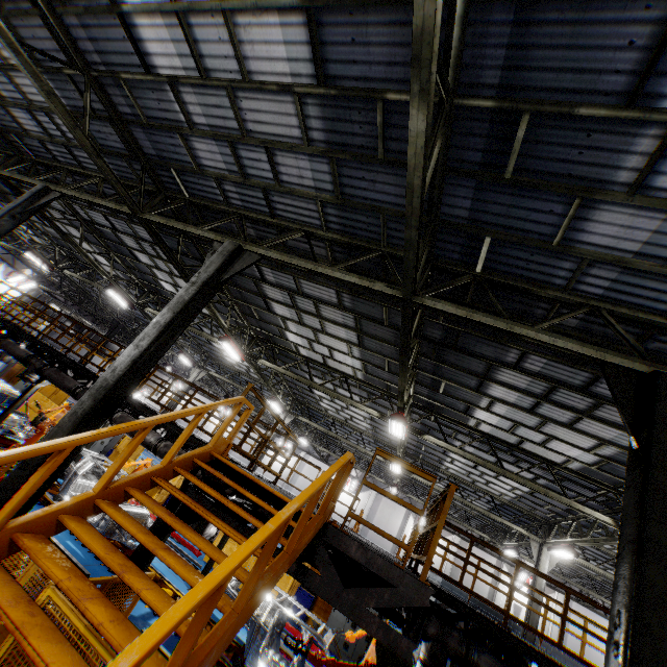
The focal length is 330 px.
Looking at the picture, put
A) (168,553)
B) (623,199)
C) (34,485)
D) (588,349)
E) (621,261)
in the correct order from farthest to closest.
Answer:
(588,349), (621,261), (623,199), (168,553), (34,485)

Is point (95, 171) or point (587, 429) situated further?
point (95, 171)

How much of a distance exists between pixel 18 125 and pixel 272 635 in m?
17.3

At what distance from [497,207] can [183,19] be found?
18.6 ft

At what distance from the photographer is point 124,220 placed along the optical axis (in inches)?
486

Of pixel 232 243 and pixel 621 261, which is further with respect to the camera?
pixel 232 243

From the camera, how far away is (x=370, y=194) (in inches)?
240

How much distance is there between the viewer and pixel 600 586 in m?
22.3

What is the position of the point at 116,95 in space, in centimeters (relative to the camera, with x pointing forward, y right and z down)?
(729, -475, -520)

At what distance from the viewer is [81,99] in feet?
26.2

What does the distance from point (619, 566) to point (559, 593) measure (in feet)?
104

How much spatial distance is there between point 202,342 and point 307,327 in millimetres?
12858

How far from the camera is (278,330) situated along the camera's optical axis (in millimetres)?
13656

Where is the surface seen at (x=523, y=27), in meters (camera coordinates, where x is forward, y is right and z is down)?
(3.46, 1.97, -3.18)

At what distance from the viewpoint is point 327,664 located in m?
6.44

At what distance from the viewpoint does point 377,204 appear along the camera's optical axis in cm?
620

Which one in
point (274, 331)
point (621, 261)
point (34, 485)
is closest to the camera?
point (34, 485)

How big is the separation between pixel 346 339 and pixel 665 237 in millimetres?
8154

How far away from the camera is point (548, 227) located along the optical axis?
4988mm

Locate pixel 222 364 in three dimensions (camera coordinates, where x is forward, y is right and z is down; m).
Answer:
(24.27, -8.08, 2.24)

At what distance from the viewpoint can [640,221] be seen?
434 cm

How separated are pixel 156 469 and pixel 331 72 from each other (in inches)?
237

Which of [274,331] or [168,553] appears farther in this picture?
[274,331]
